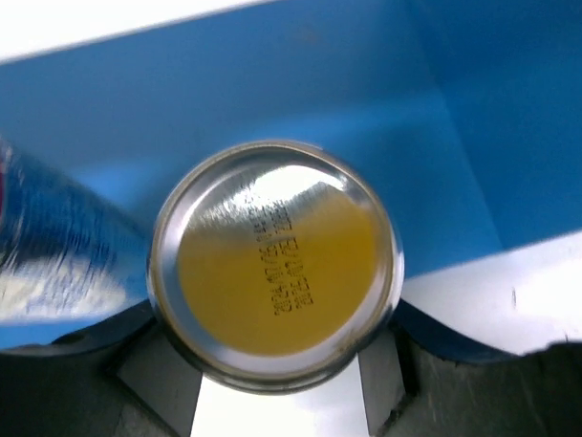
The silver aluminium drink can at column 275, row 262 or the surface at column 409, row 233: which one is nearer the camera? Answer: silver aluminium drink can at column 275, row 262
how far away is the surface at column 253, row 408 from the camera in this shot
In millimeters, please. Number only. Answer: 200
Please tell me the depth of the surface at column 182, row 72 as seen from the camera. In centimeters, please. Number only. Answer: 23.0
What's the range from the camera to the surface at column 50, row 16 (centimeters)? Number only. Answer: 24.3
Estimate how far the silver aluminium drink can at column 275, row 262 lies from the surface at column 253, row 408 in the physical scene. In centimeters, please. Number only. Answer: 14.4
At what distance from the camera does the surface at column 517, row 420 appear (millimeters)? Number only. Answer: 35
